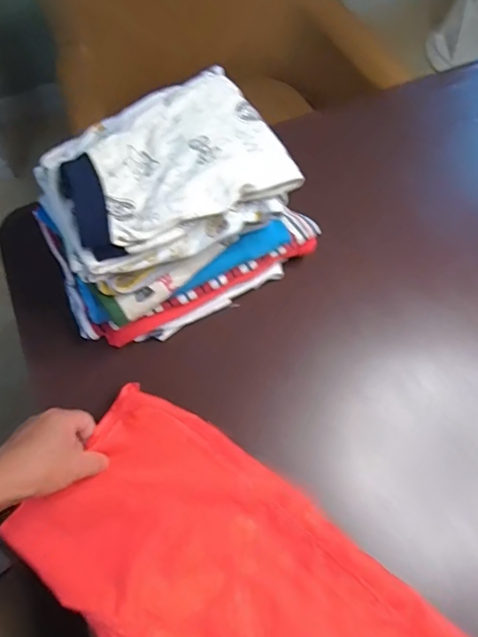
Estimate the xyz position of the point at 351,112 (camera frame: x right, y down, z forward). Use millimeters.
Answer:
(188, -343, 851)

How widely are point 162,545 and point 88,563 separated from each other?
0.08 m

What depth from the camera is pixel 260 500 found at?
54.8 centimetres

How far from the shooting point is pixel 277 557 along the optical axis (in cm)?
52.7

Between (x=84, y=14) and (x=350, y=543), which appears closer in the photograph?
(x=350, y=543)

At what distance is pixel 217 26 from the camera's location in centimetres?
128.7

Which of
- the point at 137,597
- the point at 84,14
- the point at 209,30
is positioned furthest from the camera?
the point at 209,30

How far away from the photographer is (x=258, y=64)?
1390 millimetres

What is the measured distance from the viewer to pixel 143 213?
1.656 ft

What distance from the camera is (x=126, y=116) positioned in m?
0.56

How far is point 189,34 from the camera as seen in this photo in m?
1.27

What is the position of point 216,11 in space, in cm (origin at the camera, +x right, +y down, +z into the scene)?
(-5.6, -76.0, 126.4)

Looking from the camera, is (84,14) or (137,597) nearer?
(137,597)

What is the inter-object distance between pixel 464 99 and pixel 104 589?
83.8 centimetres

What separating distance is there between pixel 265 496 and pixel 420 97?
65.2 centimetres

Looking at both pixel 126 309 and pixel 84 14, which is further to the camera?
pixel 84 14

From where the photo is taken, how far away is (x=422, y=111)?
81.1 cm

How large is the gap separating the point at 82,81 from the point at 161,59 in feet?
0.70

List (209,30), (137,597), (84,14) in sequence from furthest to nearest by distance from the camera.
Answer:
(209,30) > (84,14) > (137,597)

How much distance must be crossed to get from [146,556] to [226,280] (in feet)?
1.04

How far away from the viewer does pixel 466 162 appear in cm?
80.4

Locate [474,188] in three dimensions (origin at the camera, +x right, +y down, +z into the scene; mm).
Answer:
(375, -206, 810)

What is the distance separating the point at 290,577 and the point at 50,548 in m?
0.25
